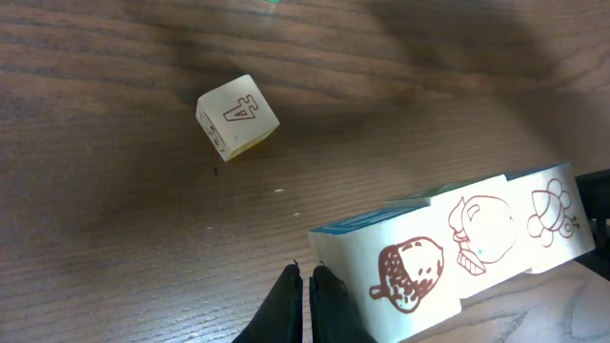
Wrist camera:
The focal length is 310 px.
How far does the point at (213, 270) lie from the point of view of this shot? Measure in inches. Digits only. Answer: 6.5
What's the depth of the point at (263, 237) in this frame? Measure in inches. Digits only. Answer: 7.0
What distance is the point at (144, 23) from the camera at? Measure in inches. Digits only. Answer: 6.8
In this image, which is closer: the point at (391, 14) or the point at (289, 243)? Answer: point at (289, 243)
